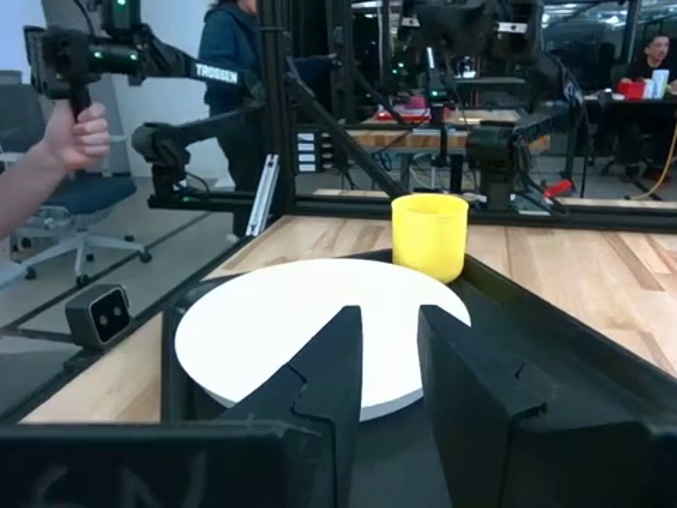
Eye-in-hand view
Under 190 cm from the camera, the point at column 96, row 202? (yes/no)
No.
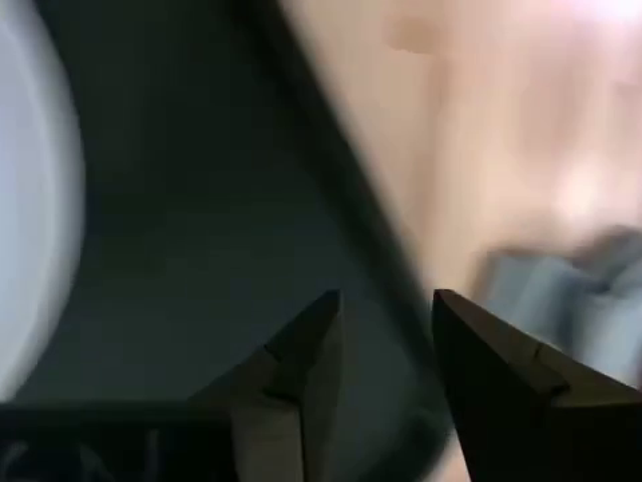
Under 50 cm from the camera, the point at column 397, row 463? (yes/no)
Yes.
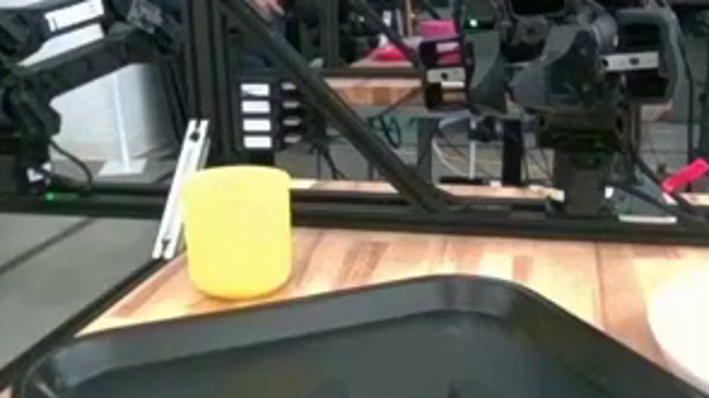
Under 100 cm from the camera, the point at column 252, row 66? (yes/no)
Yes.
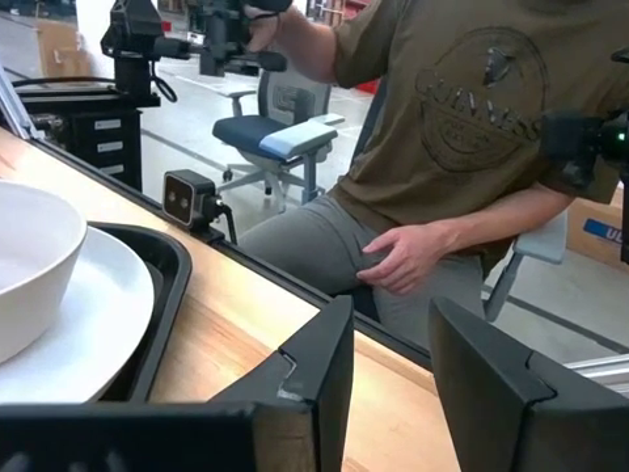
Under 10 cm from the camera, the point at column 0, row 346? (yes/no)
No.
